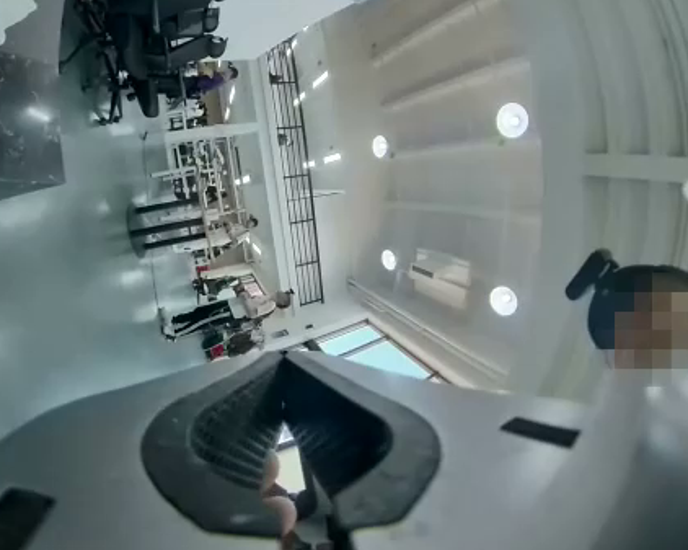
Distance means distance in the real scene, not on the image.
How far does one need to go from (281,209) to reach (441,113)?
4924 millimetres

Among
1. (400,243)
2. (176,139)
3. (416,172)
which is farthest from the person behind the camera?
(400,243)

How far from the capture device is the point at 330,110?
6901mm

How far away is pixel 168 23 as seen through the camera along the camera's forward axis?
1082 mm

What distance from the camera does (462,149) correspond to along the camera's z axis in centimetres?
534.0

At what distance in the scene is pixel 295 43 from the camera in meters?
5.92

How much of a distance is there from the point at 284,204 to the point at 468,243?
4.83m

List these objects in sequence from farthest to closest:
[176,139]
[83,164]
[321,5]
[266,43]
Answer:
[176,139]
[266,43]
[321,5]
[83,164]

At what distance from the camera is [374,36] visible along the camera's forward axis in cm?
544.7

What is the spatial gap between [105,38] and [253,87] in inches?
213.58

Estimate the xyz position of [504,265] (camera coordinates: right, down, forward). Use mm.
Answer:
(3581, -109, 5325)

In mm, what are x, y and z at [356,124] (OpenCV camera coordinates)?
(570, -4578, 6844)

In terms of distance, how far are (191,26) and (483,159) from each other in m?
5.89

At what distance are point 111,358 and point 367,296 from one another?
7174mm

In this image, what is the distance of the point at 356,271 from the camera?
873.4 centimetres

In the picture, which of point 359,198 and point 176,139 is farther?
point 359,198

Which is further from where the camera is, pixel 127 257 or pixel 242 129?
pixel 242 129

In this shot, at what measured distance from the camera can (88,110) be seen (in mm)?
907

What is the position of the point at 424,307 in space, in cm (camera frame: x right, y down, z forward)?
(225.1, 92.8, 709.1)

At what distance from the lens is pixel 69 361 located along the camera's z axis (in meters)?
0.72

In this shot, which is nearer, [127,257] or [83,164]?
[83,164]

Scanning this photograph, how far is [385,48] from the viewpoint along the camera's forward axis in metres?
5.42

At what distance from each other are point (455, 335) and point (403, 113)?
240.23 inches
